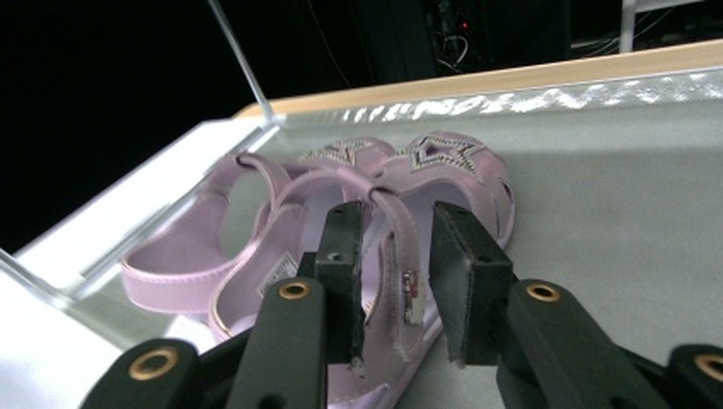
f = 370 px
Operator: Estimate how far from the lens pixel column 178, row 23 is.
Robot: From the viewpoint of this photo, pixel column 178, row 23 is 106.7 cm away.
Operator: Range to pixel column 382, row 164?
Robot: From the lens, pixel column 382, row 164 is about 17.6 cm away.
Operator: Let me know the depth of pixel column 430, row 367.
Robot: Pixel column 430, row 367 lies at roughly 14.1 cm from the camera.
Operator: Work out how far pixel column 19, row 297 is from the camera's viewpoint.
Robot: Pixel column 19, row 297 appears at a camera distance of 31.6 cm.
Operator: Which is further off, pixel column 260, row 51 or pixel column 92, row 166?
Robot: In this photo, of pixel column 260, row 51 and pixel column 92, row 166, the more distant one is pixel column 260, row 51.
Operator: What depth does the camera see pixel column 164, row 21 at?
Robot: The camera is separated from pixel column 164, row 21 by 103.5 cm.
